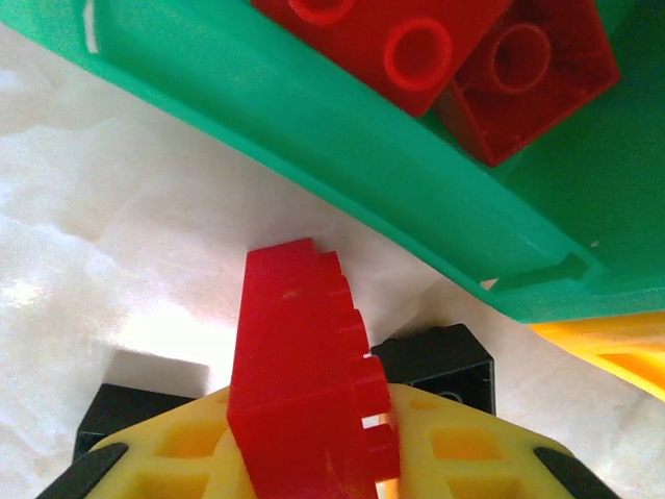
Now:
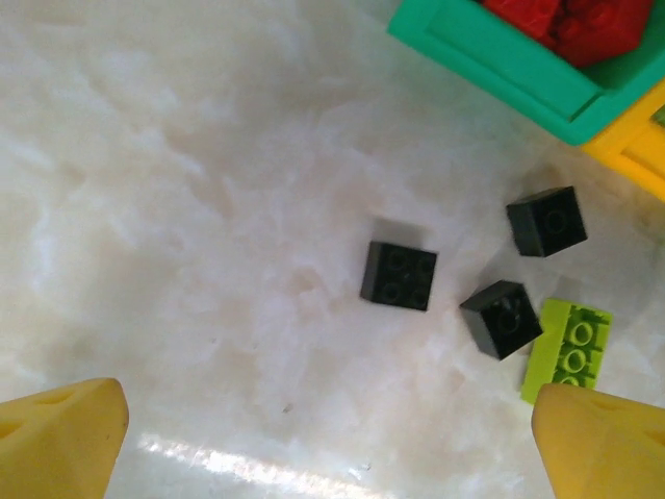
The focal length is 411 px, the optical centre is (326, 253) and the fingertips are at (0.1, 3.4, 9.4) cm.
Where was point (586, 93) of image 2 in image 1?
[539, 252]
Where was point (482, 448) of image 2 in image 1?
out of view
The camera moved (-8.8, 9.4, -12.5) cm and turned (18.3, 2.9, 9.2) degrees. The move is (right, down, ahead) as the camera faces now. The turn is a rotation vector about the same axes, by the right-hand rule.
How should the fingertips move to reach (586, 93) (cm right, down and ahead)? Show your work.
In image 1: (539, 252)
Lens distortion: small
Corrected for the turn = (539, 252) rotated by (-18.3, -2.9, -9.2) degrees = (528, 352)
Parallax in y = 352 - 93 = 259 px
Pixels from centre = 352 - 253 = 99 px
Depth = (focal length * move down - pixels from centre * move ahead) / parallax = (411 * 9.4 - 99 * (-12.5)) / 259 = (3863.4 - (-1237.5)) / 259 = 5100.9 / 259 = 19.7 cm
Right of the camera ~ 12.7 cm
Down from the camera ~ -7.8 cm
Offset = (right, down, depth) - fingertips = (12.7, -7.8, 19.7) - (0.1, 3.4, 9.4) = (12.6, -11.2, 10.3) cm
If I closed now, would that point be between the fingertips? no
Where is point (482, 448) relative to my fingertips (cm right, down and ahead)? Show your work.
In image 1: out of view, so can't triangulate
Depth by eye ~ 24.5 cm
Right of the camera ~ 9.4 cm
Down from the camera ~ 11.8 cm
Offset = (right, down, depth) - fingertips = (9.4, 11.8, 24.5) - (0.1, 3.4, 9.4) = (9.3, 8.4, 15.1) cm
If I closed now, would that point be between the fingertips? no
